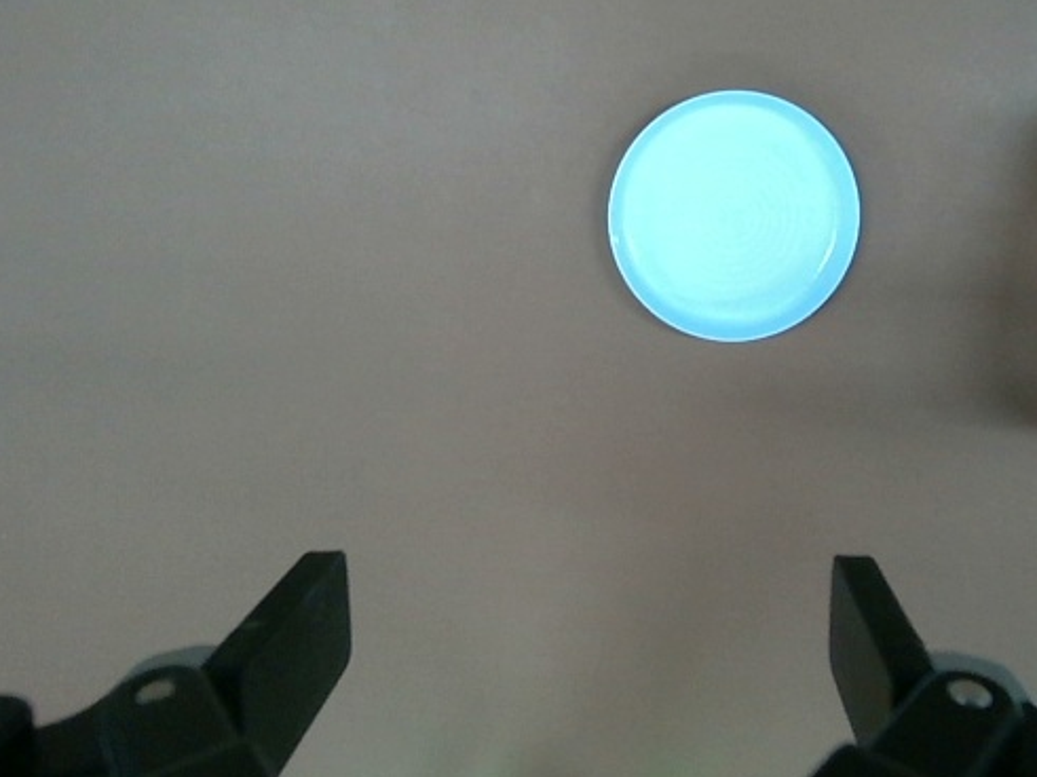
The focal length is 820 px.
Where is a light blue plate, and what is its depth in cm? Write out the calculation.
Position in the image: (733, 193)
Endpoints: (609, 216), (858, 216)
Size in pixels = 858 - 609 = 249 px
Real size ≈ 18.6 cm
Depth = focal length × real size / size in pixels = 820 × 18.6 / 249 = 61.3 cm
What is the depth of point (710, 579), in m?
0.67
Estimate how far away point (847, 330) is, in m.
0.64
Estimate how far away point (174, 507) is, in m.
0.67
